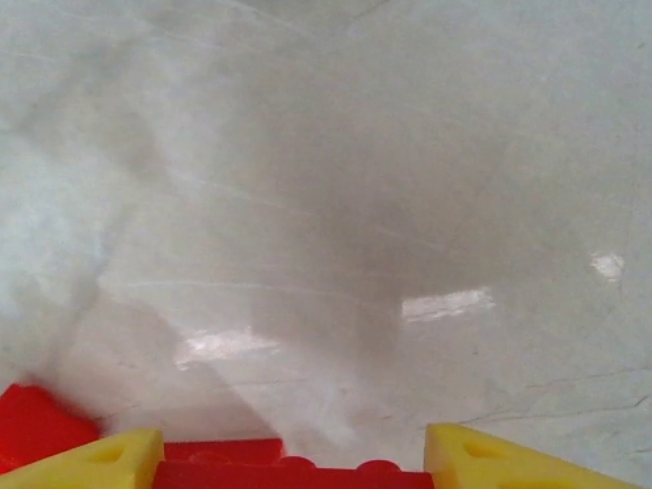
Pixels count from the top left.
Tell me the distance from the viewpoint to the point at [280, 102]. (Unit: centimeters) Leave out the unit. 9.8
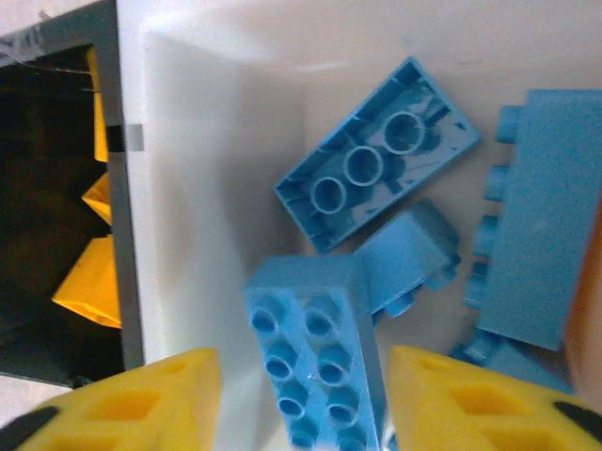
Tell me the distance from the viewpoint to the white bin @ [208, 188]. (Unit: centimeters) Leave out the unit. 10.9
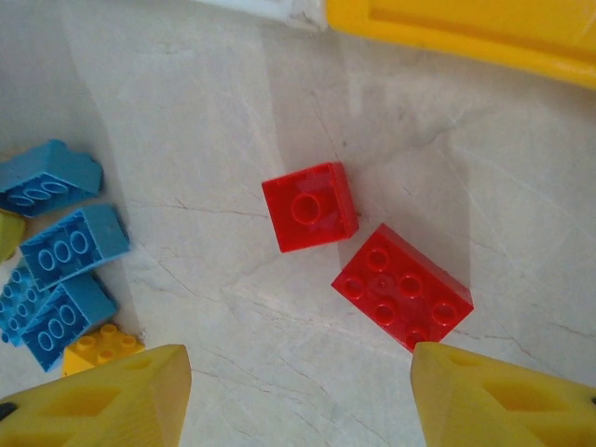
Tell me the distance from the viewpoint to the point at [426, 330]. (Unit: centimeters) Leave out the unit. 14.5
